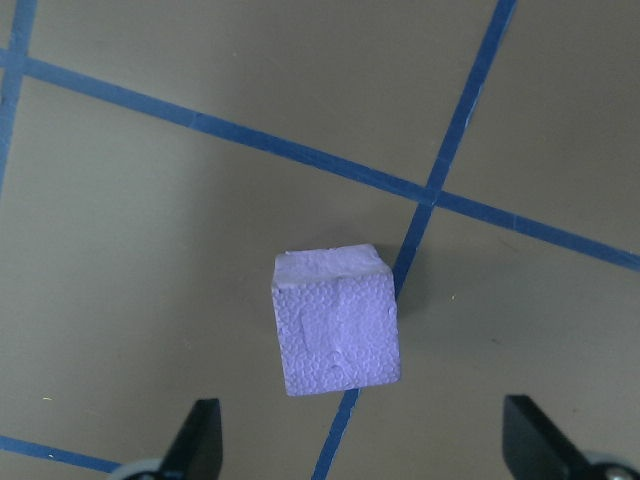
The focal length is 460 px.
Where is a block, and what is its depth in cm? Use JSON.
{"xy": [334, 300], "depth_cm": 22.0}
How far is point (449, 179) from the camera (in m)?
0.27
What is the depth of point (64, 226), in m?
0.27
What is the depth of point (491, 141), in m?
0.27
